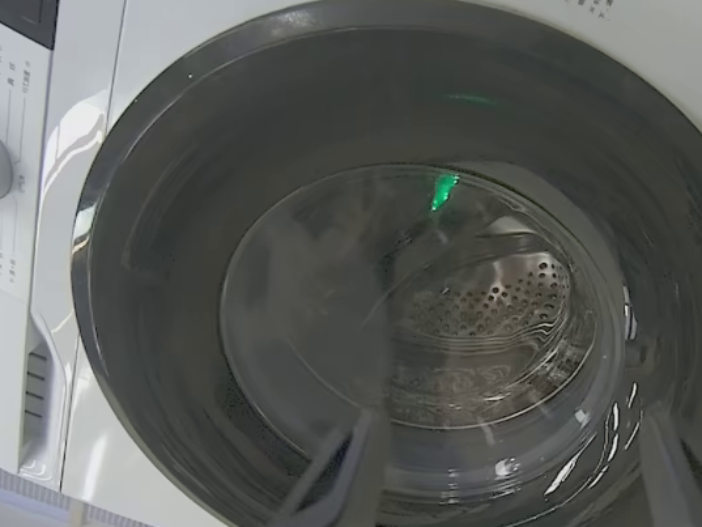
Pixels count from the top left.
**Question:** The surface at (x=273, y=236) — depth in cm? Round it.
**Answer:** 46 centimetres

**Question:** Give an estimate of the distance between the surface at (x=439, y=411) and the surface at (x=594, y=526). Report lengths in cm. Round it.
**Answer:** 16 centimetres

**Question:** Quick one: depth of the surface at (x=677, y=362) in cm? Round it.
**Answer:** 39 centimetres

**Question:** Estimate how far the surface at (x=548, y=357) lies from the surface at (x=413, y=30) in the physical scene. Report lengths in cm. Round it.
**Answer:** 27 centimetres

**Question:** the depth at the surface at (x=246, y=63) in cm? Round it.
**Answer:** 37 centimetres

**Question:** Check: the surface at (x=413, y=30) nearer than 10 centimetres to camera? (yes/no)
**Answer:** no

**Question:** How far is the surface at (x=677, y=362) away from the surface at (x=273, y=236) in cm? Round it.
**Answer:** 28 centimetres

